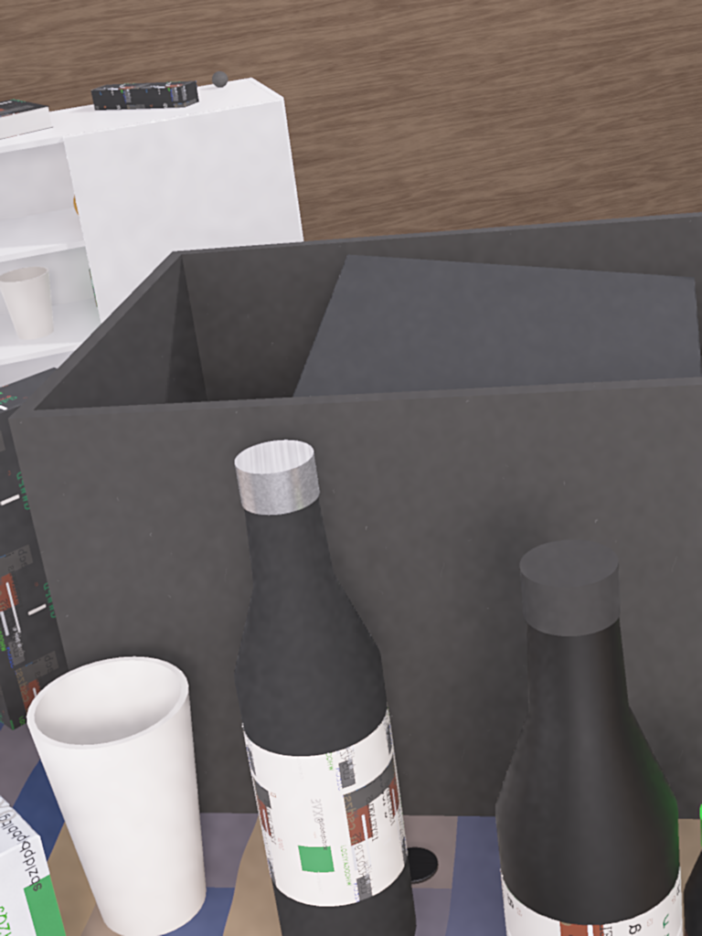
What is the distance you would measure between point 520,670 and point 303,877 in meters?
0.140

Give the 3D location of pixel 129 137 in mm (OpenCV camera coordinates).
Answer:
(-362, -540, 2319)

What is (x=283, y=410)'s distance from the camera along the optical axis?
0.614 m

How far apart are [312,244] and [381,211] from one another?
337.2 cm

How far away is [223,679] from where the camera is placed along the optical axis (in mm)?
681

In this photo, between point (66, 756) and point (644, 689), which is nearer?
point (66, 756)

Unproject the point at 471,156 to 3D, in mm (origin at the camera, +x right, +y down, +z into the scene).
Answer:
(353, -913, 4167)

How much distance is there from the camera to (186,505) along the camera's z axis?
0.643 meters

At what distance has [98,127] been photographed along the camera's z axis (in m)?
2.336

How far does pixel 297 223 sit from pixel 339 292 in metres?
1.707

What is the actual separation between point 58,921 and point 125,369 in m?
0.302

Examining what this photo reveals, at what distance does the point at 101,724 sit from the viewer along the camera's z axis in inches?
25.78

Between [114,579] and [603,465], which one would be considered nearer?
[603,465]

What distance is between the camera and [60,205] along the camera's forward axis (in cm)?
260.5

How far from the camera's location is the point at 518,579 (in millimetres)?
630

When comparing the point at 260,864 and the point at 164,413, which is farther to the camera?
the point at 260,864

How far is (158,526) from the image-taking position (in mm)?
651
